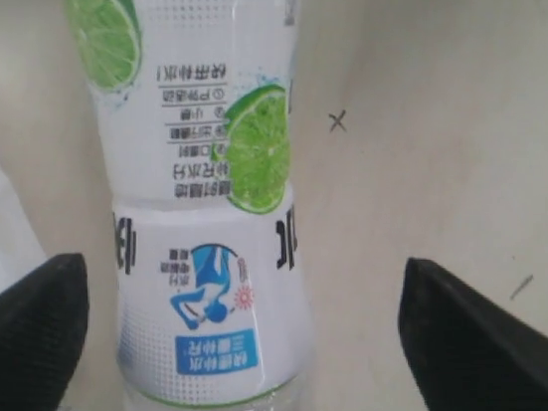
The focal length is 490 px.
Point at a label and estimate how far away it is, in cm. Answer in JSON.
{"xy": [217, 327], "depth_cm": 13.9}
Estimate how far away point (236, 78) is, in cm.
12.7
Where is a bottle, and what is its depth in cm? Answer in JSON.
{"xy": [183, 29], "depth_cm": 12.0}
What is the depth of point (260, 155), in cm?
13.7
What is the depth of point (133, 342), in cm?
14.8
